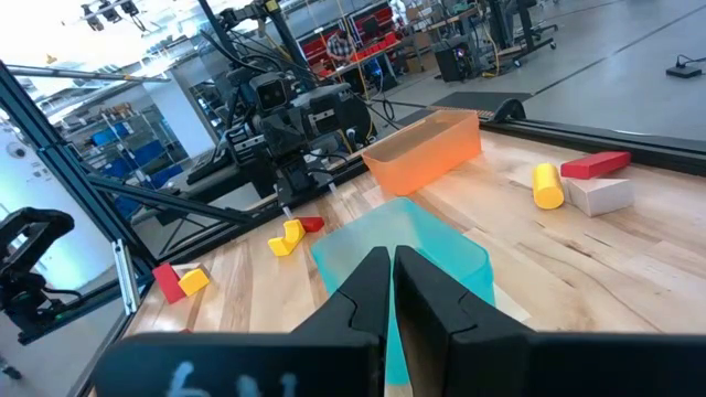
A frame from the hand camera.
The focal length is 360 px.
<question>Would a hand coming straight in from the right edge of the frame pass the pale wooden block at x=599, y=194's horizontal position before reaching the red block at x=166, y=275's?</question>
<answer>yes</answer>
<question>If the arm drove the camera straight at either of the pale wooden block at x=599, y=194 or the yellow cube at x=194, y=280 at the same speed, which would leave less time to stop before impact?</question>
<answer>the pale wooden block</answer>
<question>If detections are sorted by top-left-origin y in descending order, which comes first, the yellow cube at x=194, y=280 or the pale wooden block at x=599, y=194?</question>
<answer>the yellow cube</answer>
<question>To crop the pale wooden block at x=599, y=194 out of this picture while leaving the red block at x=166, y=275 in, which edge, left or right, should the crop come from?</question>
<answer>right</answer>
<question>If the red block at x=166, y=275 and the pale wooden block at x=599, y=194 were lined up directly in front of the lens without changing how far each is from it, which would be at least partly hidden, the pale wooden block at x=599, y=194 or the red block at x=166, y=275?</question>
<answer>the red block</answer>
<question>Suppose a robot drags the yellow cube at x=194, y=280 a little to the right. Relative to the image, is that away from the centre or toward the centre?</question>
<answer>toward the centre</answer>
